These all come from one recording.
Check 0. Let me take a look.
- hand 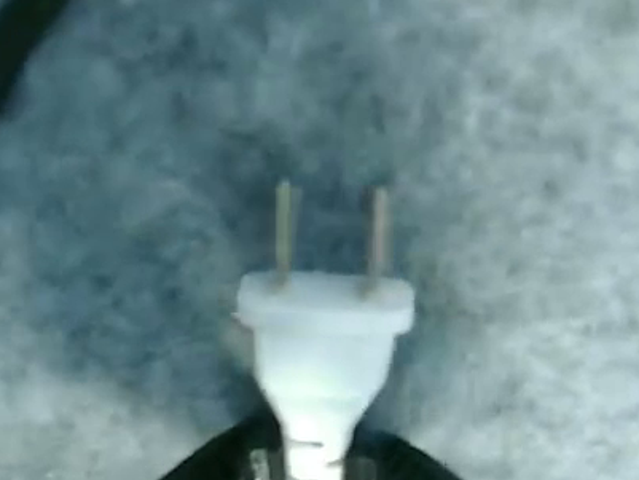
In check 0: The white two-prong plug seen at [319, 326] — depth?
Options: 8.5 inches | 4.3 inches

4.3 inches

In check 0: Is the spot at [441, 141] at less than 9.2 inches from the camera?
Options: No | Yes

Yes

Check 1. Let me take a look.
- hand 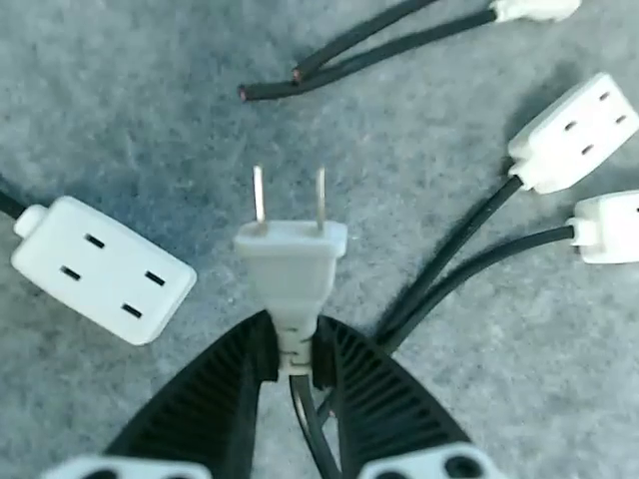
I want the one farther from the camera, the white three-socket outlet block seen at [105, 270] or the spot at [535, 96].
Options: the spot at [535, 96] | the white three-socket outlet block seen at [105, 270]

the spot at [535, 96]

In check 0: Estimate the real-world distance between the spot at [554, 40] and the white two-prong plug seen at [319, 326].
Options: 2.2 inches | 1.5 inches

2.2 inches

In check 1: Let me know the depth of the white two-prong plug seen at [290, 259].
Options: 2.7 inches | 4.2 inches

4.2 inches

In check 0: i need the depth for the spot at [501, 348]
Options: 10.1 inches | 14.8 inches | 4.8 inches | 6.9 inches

4.8 inches

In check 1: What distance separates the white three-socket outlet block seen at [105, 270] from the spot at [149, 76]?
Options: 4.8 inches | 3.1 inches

3.1 inches

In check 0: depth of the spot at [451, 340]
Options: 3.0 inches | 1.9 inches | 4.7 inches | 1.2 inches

4.7 inches

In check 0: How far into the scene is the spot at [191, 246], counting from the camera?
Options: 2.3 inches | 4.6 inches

4.6 inches

